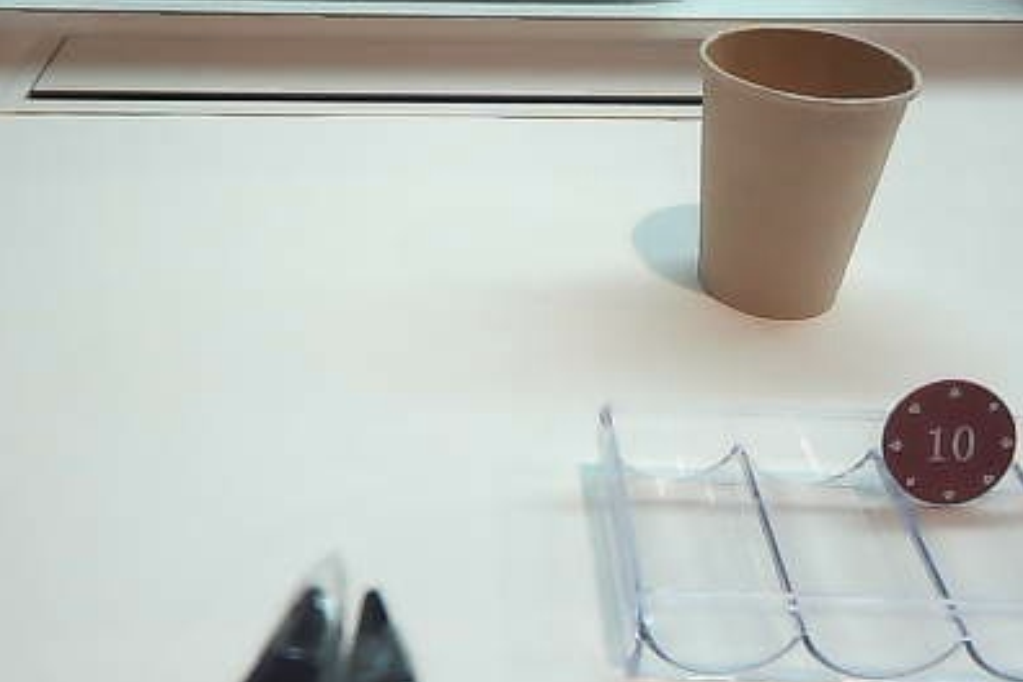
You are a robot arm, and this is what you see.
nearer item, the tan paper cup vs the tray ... the tray
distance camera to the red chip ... 0.343 m
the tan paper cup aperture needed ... 0.060 m
